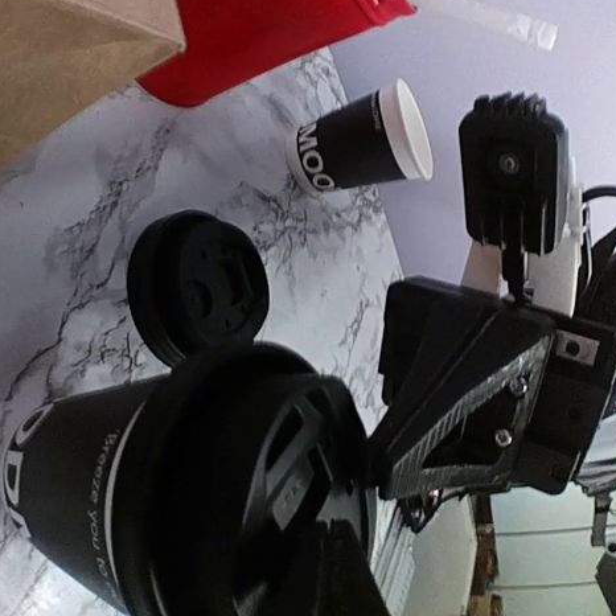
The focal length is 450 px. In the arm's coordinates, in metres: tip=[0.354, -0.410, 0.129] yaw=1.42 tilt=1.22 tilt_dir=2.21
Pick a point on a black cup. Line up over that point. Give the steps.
Black cup: at (373, 140)
Spot straight below the gripper: (53, 484)
Error right in the image ≈ 0.171 m
Error up in the image ≈ 0.244 m
Image right, in the arm's axes = (cos(yaw), sin(yaw)) = (cos(1.42), sin(1.42)) = (0.150, 0.989)
Image up, in the arm's axes = (-sin(yaw), cos(yaw)) = (-0.989, 0.150)
Move = error right * image right + error up * image up = 0.171 * (0.150, 0.989) + 0.244 * (-0.989, 0.150) = (-0.216, 0.206) m
Goal = tip + move = (0.354, -0.410) + (-0.216, 0.206) = (0.138, -0.204) m
Length of the move = sqrt((-0.216)^2 + 0.206^2) = 0.298 m
Already lined up (within 0.02 m)? 0.298 >= 0.02, so no
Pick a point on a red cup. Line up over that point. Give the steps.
Red cup: at (243, 28)
Spot straight below the gripper: (53, 484)
Error right in the image ≈ 0.017 m
Error up in the image ≈ 0.216 m
Image right, in the arm's axes = (cos(yaw), sin(yaw)) = (cos(1.42), sin(1.42)) = (0.150, 0.989)
Image up, in the arm's axes = (-sin(yaw), cos(yaw)) = (-0.989, 0.150)
Move = error right * image right + error up * image up = 0.017 * (0.150, 0.989) + 0.216 * (-0.989, 0.150) = (-0.211, 0.049) m
Goal = tip + move = (0.354, -0.410) + (-0.211, 0.049) = (0.143, -0.361) m
Length of the move = sqrt((-0.211)^2 + 0.049^2) = 0.217 m
Already lined up (within 0.02 m)? 0.217 >= 0.02, so no
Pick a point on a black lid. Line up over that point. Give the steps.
Black lid: at (197, 272)
Spot straight below the gripper: (53, 484)
Error right in the image ≈ 0.056 m
Error up in the image ≈ 0.105 m
Image right, in the arm's axes = (cos(yaw), sin(yaw)) = (cos(1.42), sin(1.42)) = (0.150, 0.989)
Image up, in the arm's axes = (-sin(yaw), cos(yaw)) = (-0.989, 0.150)
Move = error right * image right + error up * image up = 0.056 * (0.150, 0.989) + 0.105 * (-0.989, 0.150) = (-0.095, 0.071) m
Goal = tip + move = (0.354, -0.410) + (-0.095, 0.071) = (0.259, -0.339) m
Length of the move = sqrt((-0.095)^2 + 0.071^2) = 0.119 m
Already lined up (within 0.02 m)? 0.119 >= 0.02, so no
